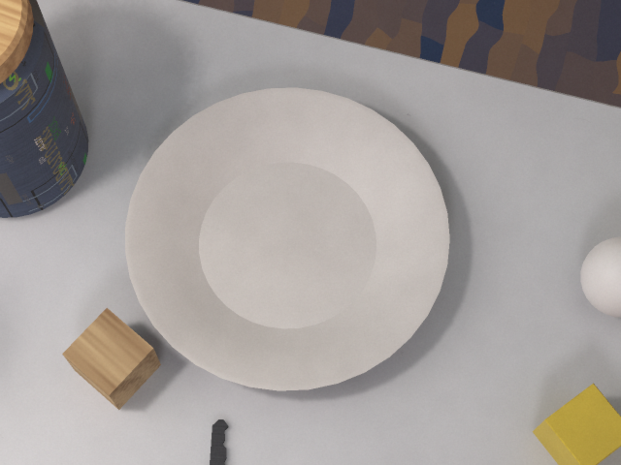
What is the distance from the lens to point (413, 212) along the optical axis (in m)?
0.58

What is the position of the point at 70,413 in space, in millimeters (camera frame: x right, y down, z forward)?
(-117, 88, 553)

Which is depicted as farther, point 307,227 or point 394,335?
point 307,227

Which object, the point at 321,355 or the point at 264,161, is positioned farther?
the point at 264,161

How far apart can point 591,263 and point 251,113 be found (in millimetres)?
188

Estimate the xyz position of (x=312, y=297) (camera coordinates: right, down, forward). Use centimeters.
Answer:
(0.1, 3.3, 57.2)

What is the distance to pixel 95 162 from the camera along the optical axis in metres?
0.60

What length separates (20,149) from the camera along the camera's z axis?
20.56 inches

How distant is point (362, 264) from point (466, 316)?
0.06m

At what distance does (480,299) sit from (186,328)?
5.86 inches

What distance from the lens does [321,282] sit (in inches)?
22.62

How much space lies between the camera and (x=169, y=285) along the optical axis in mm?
563

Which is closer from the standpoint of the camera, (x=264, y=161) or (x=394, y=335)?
(x=394, y=335)

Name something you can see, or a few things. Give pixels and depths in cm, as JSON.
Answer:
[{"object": "block", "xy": [113, 358], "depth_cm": 53.0}]

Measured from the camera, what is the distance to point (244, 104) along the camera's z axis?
59.3 centimetres

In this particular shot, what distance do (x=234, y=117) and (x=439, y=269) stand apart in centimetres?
13.3

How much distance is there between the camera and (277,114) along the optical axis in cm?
59.5

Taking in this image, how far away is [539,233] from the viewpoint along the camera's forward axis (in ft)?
1.93
